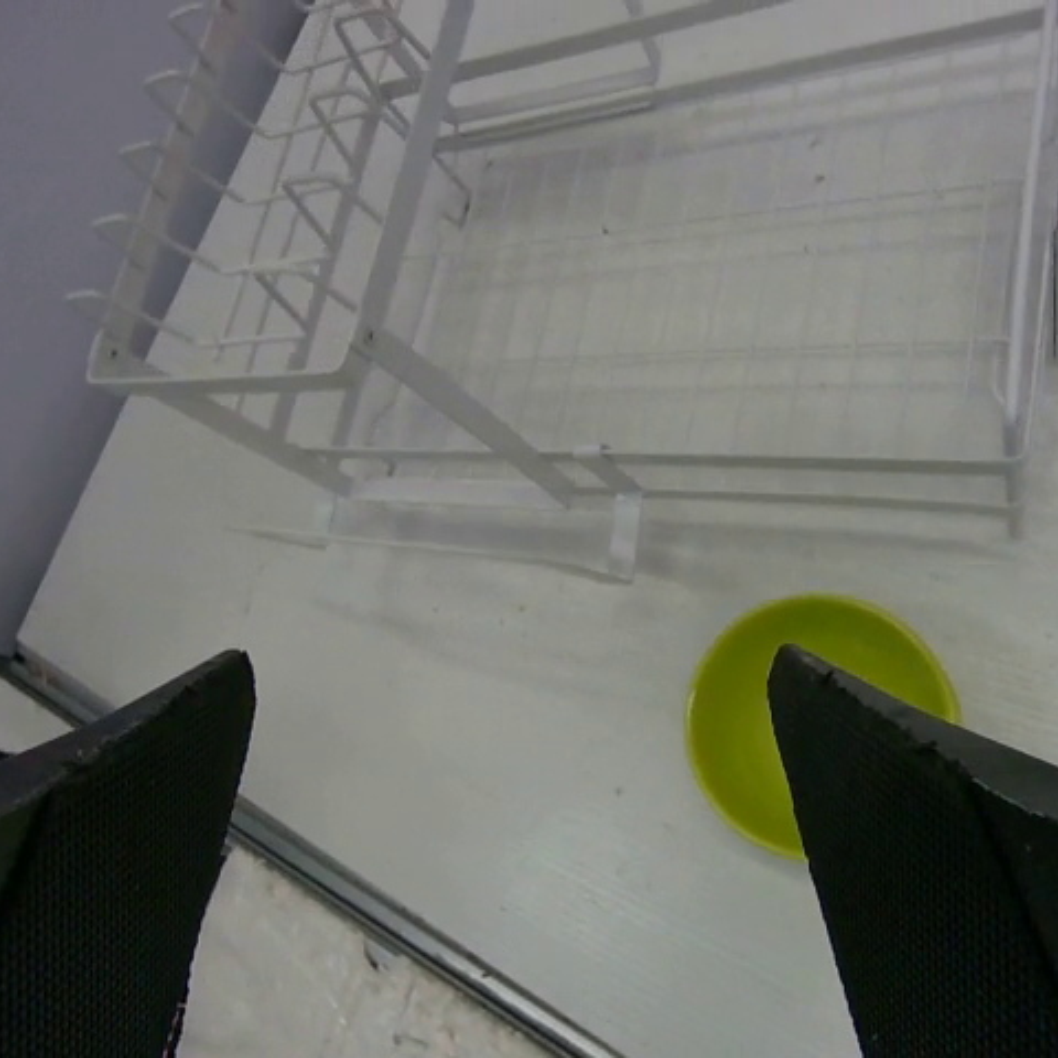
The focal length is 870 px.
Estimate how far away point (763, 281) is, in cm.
51.0
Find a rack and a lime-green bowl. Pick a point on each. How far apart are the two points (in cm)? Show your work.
Rack: at (583, 285), depth ≈ 57.5 cm
Lime-green bowl: at (735, 759), depth ≈ 39.5 cm
Difference in the image plane ≈ 27.6 cm
Depth difference = 57.5 - 39.5 = 18.0 cm
Distance = sqrt(difference in the image plane^2 + depth difference^2) = sqrt(27.6^2 + 18.0^2) = 33.0 cm
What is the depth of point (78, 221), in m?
0.759
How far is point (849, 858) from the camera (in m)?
0.114
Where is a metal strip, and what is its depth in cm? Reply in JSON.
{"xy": [254, 832], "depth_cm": 56.5}
